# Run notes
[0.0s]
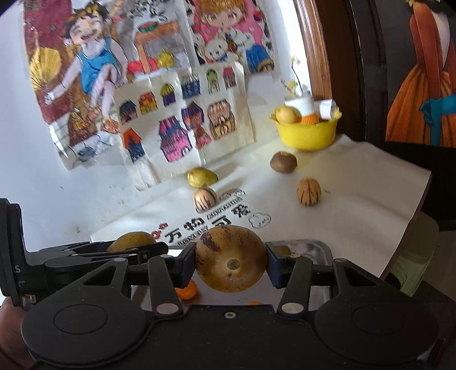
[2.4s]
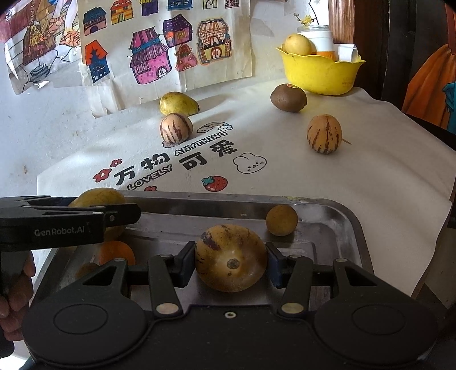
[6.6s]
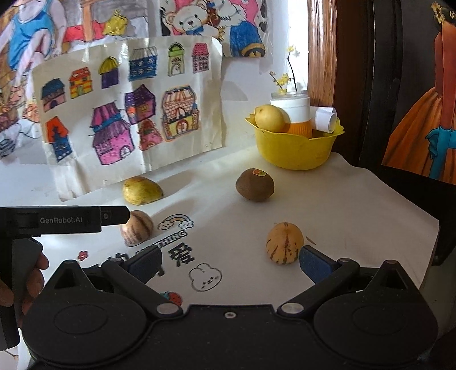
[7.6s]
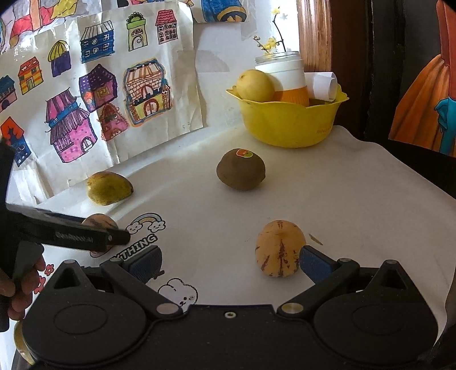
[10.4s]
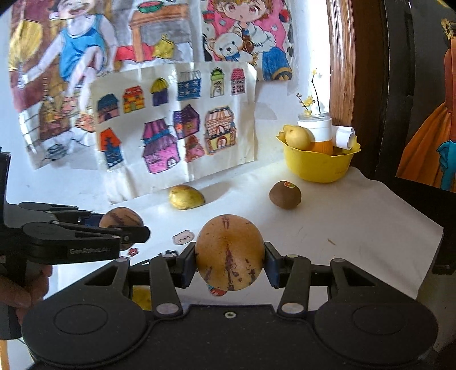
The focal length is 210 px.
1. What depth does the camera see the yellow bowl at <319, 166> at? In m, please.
0.436
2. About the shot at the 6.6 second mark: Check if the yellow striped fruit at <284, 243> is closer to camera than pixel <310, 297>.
no
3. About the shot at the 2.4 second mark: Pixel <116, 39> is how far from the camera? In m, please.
0.262
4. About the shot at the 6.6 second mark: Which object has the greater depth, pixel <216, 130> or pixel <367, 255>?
pixel <216, 130>
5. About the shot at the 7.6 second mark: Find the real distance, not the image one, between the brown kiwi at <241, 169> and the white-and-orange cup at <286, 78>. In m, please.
0.167
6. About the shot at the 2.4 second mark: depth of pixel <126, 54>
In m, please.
0.291
